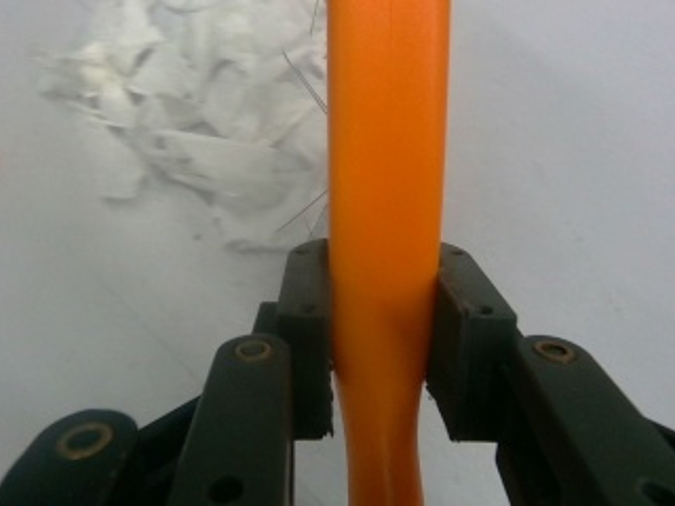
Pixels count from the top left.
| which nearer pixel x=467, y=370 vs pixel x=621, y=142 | pixel x=467, y=370 |
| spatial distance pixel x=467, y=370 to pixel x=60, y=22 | 269 mm |
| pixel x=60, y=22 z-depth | 235 mm |
